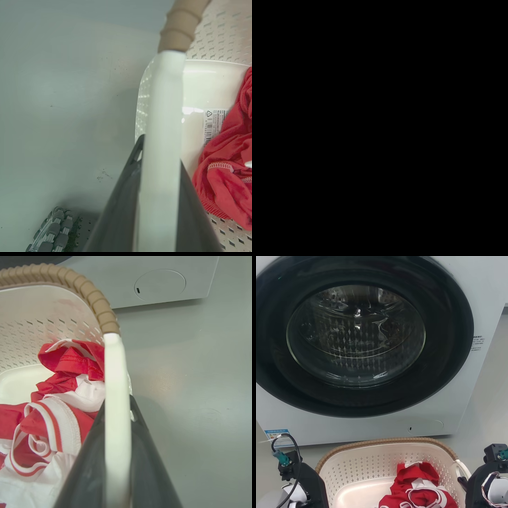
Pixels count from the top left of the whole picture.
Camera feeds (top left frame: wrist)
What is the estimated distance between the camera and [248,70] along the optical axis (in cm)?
19.6

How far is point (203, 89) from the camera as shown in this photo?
0.700 feet

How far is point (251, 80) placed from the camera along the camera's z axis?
18.9 centimetres

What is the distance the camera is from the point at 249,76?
194 millimetres

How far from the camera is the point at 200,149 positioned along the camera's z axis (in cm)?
21.3

